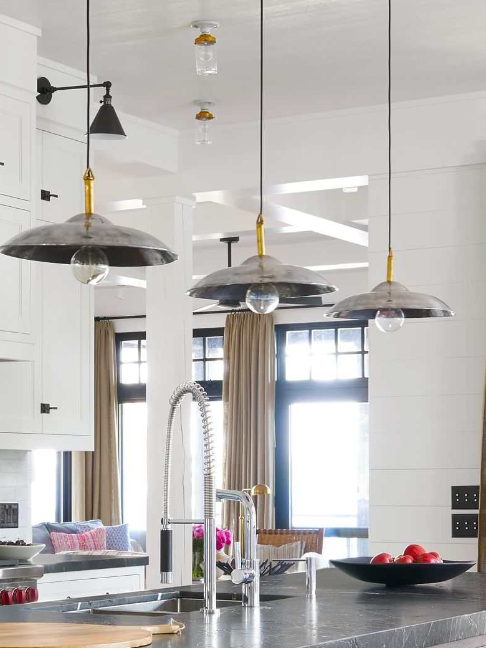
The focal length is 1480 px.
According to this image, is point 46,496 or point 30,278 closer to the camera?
point 30,278

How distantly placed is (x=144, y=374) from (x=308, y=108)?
661 cm

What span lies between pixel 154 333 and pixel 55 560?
179cm

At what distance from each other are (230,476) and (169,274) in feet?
19.2

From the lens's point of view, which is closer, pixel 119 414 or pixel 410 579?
pixel 410 579

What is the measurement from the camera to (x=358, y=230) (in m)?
9.99

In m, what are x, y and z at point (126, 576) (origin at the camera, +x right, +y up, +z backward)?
(-0.51, -1.10, -6.40)

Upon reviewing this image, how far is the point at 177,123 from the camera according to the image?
731 cm

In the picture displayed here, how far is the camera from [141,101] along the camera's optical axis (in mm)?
6866

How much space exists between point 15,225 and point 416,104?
7.12 feet

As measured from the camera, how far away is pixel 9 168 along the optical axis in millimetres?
5719

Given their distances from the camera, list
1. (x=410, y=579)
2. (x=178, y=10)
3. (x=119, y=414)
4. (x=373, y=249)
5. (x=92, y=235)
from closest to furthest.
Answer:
(x=92, y=235) → (x=410, y=579) → (x=178, y=10) → (x=373, y=249) → (x=119, y=414)

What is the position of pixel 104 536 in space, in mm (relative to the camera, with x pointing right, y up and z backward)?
(-1063, -1637, -11328)

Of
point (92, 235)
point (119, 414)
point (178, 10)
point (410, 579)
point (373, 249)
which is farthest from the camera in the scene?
point (119, 414)

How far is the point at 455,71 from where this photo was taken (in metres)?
6.57

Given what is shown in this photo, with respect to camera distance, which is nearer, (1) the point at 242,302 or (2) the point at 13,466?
(1) the point at 242,302

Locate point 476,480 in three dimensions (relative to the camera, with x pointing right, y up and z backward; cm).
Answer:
(105, -71, -678)

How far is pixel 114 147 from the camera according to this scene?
22.8 ft

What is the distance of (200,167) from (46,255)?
3836mm

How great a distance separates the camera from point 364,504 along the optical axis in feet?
42.2

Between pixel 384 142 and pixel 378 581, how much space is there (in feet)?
10.2

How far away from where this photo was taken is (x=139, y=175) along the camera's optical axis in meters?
7.49

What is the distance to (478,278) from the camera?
683 centimetres
